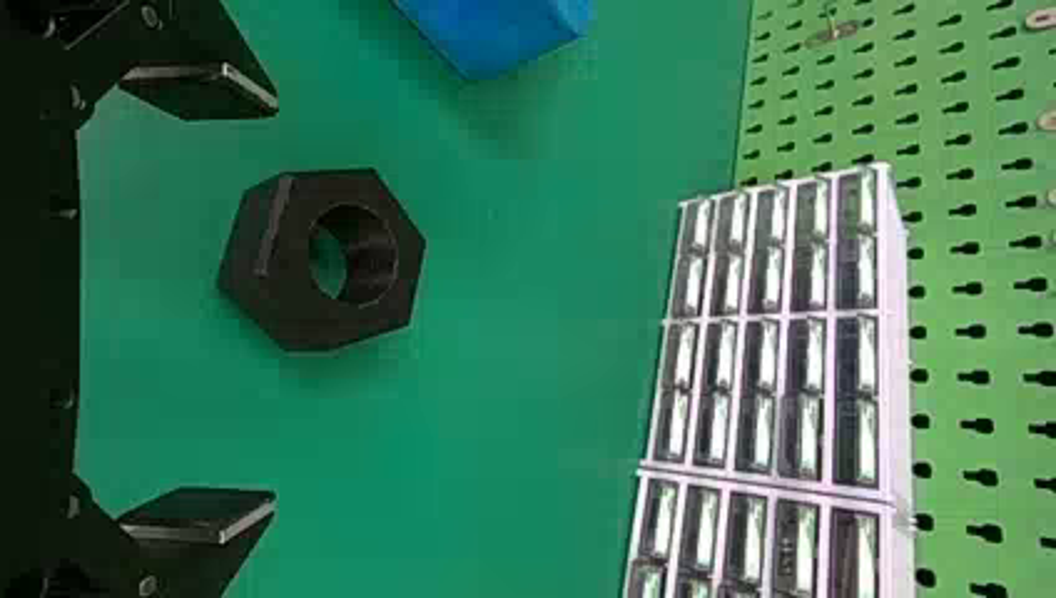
gripper aperture needed for the nut at (339, 203)? Use metres. Number only.
=> 0.097
distance from camera to the nut at (339, 203)? Use metres. Number only.
=> 0.264
